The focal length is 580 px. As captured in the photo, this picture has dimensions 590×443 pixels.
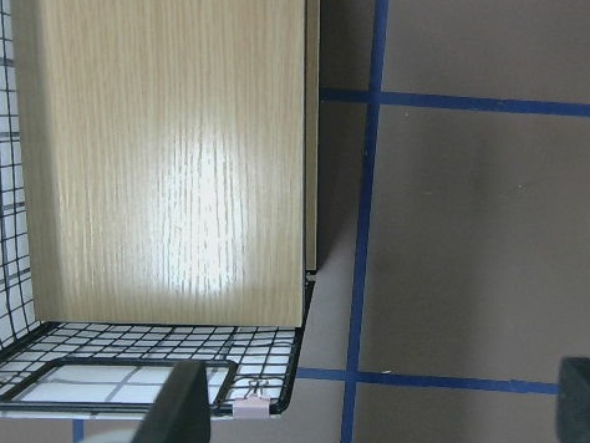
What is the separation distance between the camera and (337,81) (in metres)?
0.465

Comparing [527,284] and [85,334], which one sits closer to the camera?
[85,334]

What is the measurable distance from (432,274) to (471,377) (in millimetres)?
97

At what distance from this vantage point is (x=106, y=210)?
1.363 feet

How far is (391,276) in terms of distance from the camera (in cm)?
48.0

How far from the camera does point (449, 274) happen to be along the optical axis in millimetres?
476

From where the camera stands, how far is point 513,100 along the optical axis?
18.10 inches

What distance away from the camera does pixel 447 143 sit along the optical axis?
1.531 feet

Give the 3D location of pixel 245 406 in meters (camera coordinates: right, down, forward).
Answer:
(-0.027, 0.101, 0.315)

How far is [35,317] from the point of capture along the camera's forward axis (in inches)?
17.53

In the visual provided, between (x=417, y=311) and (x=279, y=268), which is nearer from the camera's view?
(x=279, y=268)

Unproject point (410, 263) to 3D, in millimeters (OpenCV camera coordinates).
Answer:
(97, 35, 478)

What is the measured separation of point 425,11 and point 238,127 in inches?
7.10

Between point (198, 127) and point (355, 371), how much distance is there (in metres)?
0.242

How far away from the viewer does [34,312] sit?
44.6 centimetres

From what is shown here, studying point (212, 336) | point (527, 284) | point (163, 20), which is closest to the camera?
point (163, 20)

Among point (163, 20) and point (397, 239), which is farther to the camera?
point (397, 239)

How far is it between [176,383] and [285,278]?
31.2 cm

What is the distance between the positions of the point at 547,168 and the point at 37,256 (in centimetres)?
39.9

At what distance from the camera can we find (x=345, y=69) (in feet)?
1.523

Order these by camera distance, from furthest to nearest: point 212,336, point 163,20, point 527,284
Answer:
point 527,284 → point 212,336 → point 163,20

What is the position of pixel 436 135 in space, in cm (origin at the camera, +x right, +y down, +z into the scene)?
(11.6, -7.1, 46.7)

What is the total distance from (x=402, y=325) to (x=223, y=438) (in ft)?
0.603
